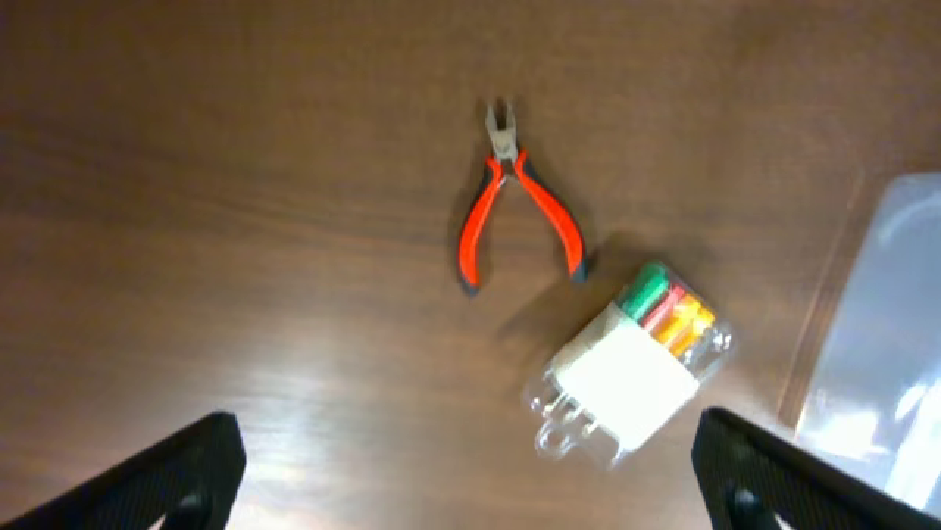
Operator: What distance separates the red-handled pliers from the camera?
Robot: roughly 267 millimetres
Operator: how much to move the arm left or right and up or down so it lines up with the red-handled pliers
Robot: 22 millimetres right, 10 millimetres up
